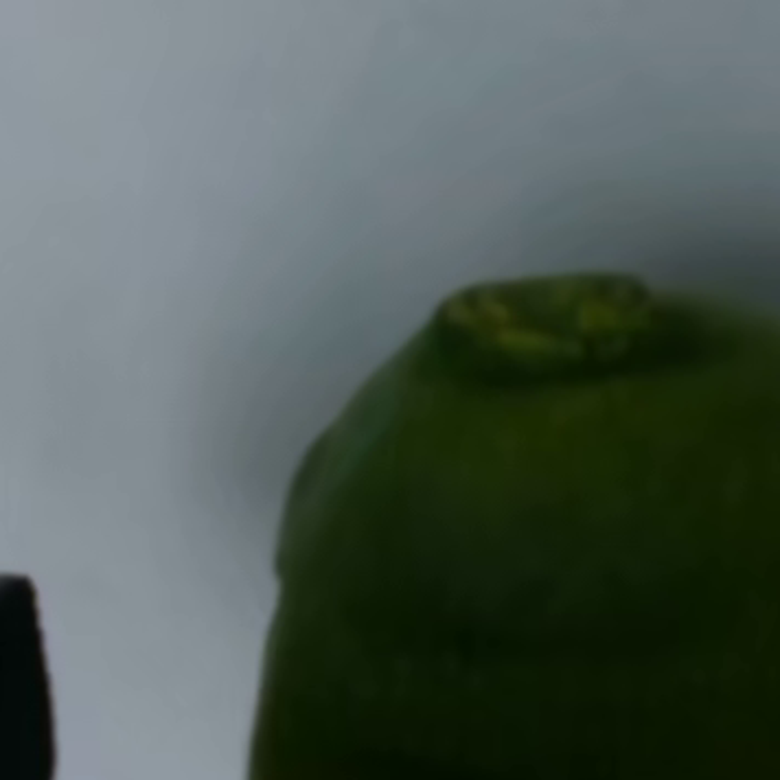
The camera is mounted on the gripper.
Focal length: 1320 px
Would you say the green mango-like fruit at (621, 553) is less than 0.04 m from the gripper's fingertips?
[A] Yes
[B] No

[A]

